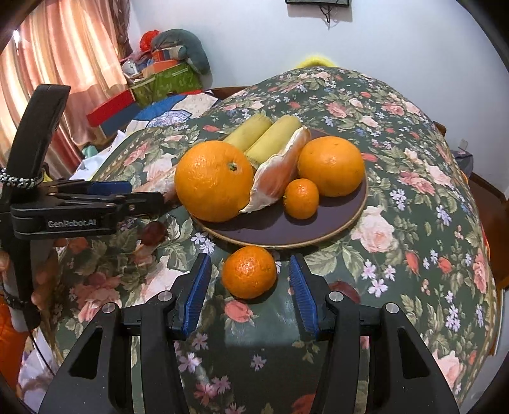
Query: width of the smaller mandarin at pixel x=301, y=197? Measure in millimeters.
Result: I'd estimate 29 millimeters.
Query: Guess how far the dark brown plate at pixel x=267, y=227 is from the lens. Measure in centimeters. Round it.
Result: Depth: 16 centimeters.
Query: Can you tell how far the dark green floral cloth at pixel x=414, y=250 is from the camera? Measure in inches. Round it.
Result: About 5 inches from the camera.
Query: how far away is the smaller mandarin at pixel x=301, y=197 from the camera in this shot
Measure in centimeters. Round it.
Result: The camera is 15 centimeters from the smaller mandarin at pixel x=301, y=197.
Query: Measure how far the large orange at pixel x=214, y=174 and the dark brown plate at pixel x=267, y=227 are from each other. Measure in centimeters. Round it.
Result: Best guess: 6 centimeters.
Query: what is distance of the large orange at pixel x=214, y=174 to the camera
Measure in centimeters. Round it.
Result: Approximately 13 centimeters.
